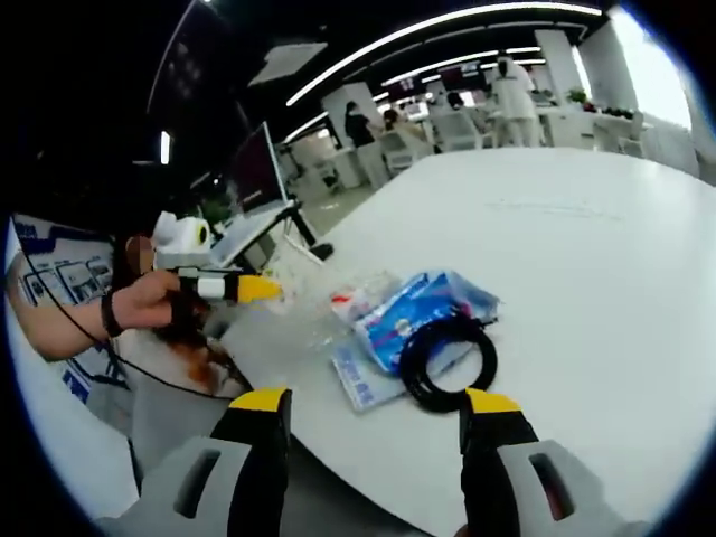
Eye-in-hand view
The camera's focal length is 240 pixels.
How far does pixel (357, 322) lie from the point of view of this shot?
326 millimeters
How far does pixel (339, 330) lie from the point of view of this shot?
363 millimeters
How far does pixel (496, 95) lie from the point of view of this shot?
1702 millimeters
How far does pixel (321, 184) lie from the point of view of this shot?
4450 millimeters
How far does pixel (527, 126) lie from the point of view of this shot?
1739 millimeters
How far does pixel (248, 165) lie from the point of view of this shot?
597 millimeters
